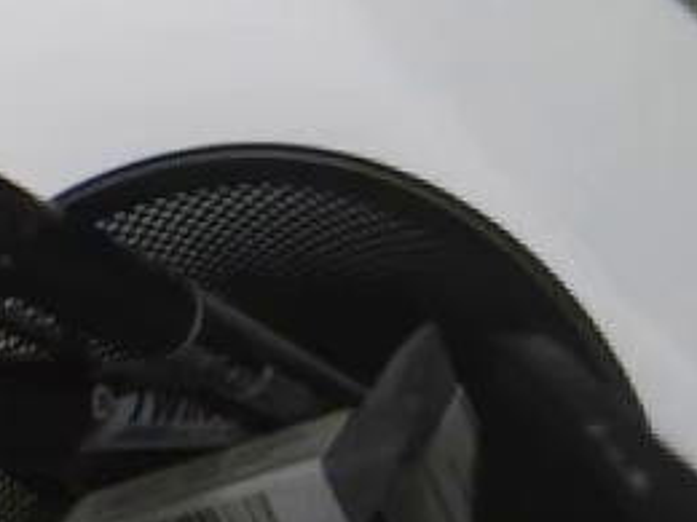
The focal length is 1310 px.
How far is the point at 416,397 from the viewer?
150 millimetres

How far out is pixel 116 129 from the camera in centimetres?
25.8

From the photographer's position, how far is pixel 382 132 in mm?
258

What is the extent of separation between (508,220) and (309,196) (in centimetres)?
10.2

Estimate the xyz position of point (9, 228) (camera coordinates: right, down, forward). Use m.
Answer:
(-0.032, -0.003, 0.123)

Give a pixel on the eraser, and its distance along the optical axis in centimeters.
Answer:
[256,501], 14.2 centimeters

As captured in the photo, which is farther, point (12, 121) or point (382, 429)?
point (12, 121)

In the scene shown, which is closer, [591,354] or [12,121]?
[591,354]

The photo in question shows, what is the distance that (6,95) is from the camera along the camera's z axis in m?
0.26

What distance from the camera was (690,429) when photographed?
0.24 meters

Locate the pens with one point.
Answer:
[44, 261]

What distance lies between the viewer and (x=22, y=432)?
14.6 centimetres

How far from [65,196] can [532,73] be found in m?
0.13

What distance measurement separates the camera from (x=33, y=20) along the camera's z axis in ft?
0.87

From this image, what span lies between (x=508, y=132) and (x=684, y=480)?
0.16 metres

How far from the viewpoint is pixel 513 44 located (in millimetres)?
262

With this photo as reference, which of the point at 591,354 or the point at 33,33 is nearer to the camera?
the point at 591,354

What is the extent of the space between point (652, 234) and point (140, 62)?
103 mm

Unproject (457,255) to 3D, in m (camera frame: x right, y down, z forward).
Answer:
(0.012, -0.001, 0.149)
